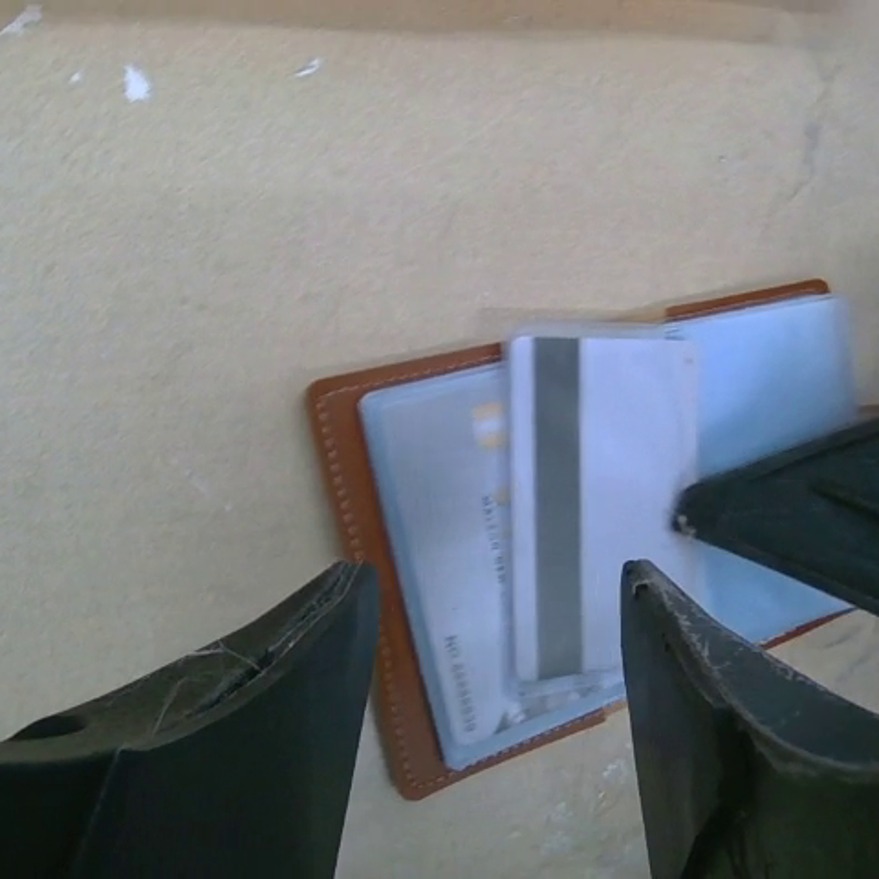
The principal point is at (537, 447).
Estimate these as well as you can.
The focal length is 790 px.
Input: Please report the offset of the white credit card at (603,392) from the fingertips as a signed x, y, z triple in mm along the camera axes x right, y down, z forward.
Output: (25, -39, 56)
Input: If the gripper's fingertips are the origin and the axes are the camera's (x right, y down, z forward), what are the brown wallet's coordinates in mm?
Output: (-21, 56, 46)
